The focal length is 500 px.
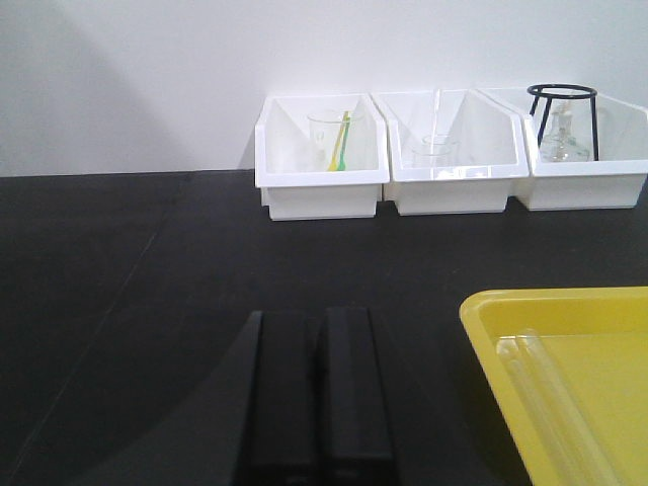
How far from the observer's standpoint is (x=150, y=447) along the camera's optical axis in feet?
0.223

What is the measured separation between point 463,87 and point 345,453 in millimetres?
758

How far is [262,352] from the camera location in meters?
0.097

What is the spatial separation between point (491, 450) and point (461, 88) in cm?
58.0

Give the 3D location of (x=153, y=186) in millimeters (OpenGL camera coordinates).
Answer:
(-233, 53, -735)

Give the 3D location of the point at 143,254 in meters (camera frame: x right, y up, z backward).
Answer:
(-0.183, -0.034, -0.545)

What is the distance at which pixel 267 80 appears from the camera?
745 mm

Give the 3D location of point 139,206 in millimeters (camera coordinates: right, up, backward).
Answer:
(-231, 23, -671)

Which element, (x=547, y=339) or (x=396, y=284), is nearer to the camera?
(x=547, y=339)

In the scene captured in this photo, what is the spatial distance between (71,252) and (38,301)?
0.318ft

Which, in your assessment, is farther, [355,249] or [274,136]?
[274,136]

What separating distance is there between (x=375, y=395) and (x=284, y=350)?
22mm

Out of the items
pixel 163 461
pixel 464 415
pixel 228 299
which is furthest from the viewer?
pixel 228 299

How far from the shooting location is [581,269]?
48.9 cm

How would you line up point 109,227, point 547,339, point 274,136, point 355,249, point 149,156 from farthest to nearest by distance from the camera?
point 149,156 → point 274,136 → point 109,227 → point 355,249 → point 547,339

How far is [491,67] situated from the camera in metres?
0.746

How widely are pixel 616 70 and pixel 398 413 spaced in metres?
0.844

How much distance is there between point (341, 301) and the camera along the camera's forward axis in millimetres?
451

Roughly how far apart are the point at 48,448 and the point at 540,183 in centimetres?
54.6

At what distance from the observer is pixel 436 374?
359mm

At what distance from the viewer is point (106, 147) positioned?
0.780 metres

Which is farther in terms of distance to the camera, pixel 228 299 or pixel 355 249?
pixel 355 249

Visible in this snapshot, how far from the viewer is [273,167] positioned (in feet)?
1.996
